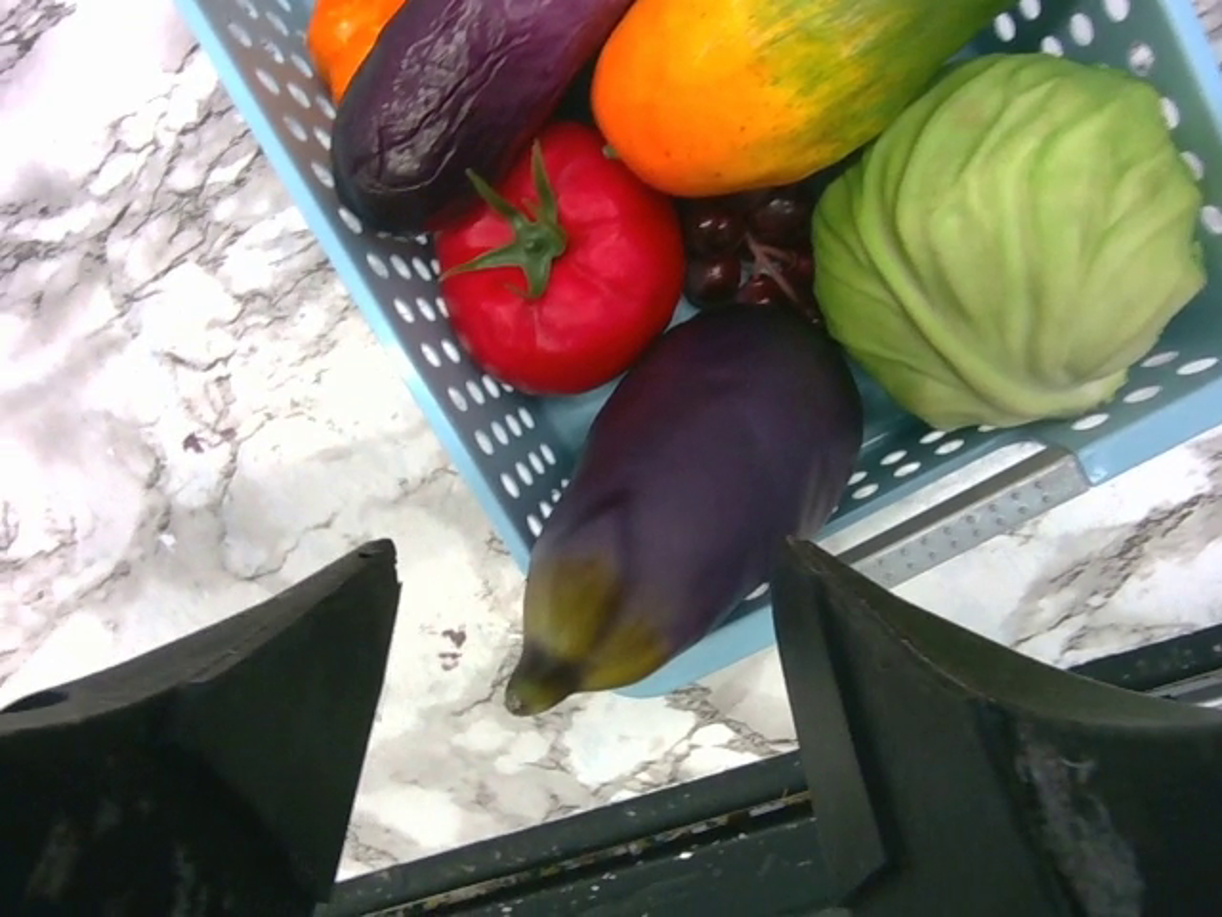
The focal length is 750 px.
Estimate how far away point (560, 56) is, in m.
0.18
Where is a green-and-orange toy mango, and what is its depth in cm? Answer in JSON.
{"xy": [722, 96], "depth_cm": 16.8}
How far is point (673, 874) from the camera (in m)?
0.33
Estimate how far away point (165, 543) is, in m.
0.32
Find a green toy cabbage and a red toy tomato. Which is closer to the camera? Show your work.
Green toy cabbage: pixel (1007, 253), depth ≈ 17.0 cm
Red toy tomato: pixel (562, 272), depth ≈ 21.3 cm
Depths: 17.0 < 21.3
Closer to the camera: green toy cabbage
